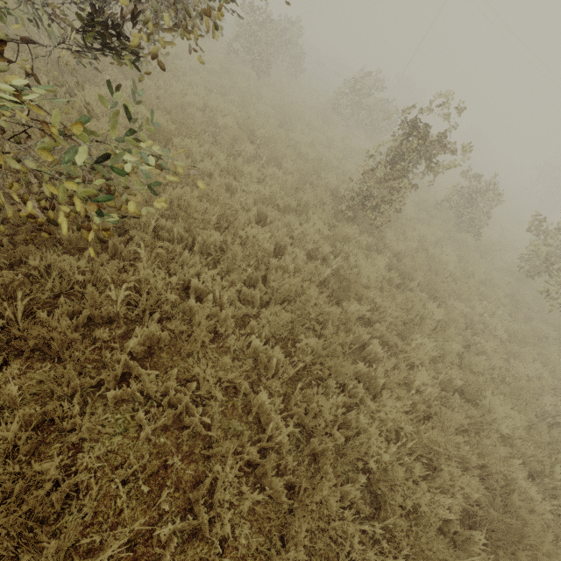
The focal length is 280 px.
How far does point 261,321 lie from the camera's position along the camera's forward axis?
3863 millimetres

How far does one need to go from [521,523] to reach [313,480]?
2617mm

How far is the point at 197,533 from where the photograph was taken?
243cm

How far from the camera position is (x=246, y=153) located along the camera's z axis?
738 centimetres

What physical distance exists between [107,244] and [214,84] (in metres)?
9.37

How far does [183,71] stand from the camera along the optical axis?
1005 centimetres

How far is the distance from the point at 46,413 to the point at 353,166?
10298 millimetres

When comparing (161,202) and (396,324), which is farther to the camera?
(396,324)

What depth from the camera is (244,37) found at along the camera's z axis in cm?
1393

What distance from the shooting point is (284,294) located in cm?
448

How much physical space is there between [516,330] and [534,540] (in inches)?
180

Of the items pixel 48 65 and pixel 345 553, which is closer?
pixel 345 553

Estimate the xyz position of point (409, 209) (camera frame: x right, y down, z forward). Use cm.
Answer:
(475, -262, 1030)

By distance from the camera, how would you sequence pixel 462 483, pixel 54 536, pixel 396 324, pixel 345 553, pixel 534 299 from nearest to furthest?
pixel 54 536, pixel 345 553, pixel 462 483, pixel 396 324, pixel 534 299

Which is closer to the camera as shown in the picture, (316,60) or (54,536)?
(54,536)

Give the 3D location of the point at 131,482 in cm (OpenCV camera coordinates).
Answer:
(-132, 178, 247)

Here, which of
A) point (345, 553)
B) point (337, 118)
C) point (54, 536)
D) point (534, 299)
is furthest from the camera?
point (337, 118)

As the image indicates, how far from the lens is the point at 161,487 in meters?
2.53

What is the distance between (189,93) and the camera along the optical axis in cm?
870

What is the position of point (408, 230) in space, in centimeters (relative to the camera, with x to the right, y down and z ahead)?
(391, -153, 854)

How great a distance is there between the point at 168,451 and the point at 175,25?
4409 millimetres

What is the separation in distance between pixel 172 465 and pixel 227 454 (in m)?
0.56

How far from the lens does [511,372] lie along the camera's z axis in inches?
211
